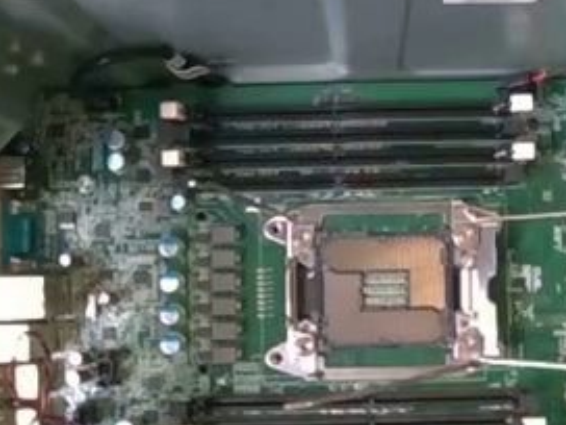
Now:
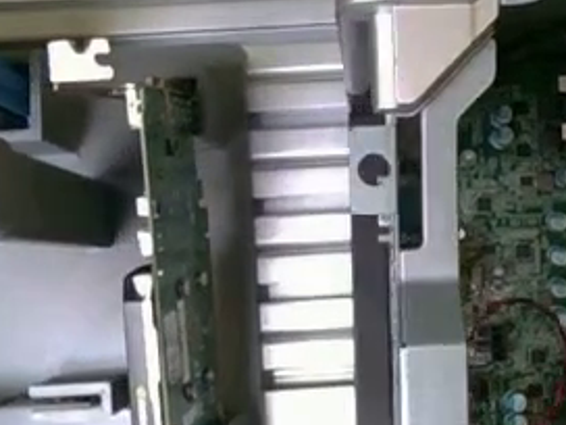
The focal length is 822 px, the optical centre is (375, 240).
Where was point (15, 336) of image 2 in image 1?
out of view
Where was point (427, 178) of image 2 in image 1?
out of view
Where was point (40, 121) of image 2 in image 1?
out of view
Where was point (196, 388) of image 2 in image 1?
out of view
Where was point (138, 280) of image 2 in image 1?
out of view
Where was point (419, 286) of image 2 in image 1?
out of view
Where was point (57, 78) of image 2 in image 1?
out of view
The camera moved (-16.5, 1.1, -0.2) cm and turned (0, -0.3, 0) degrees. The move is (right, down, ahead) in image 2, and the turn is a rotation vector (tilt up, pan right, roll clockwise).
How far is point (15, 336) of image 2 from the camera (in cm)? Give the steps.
Same point in image 1: out of view, so can't triangulate
Estimated depth ≈ 36.9 cm
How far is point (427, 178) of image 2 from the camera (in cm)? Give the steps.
Same point in image 1: out of view, so can't triangulate
Estimated depth ≈ 22.5 cm
